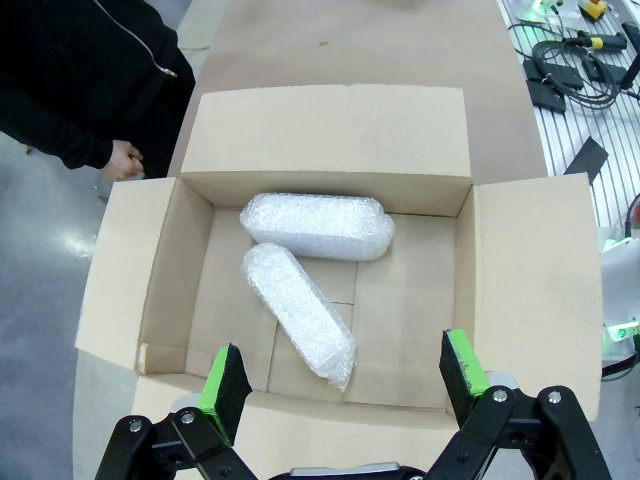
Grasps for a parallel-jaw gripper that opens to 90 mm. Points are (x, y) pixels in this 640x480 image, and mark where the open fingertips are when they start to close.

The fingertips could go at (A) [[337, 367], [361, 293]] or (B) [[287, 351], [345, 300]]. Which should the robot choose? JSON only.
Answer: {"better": "B", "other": "finger_hits_object"}

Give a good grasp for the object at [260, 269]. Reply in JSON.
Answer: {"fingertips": [[280, 333], [333, 291]]}

